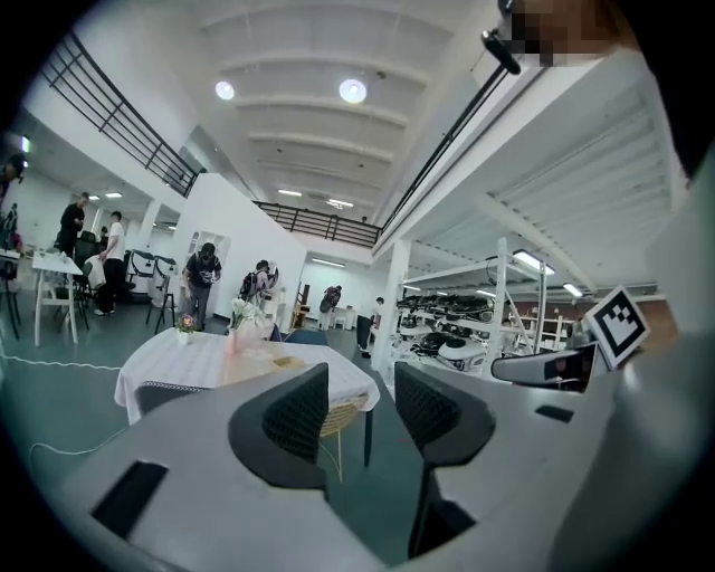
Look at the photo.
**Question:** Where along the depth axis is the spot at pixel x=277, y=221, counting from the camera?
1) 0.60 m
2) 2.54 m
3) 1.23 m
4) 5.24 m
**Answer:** 4

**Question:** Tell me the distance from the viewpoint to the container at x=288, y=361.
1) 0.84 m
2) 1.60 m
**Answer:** 1

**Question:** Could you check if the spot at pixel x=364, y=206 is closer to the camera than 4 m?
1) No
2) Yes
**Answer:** 1

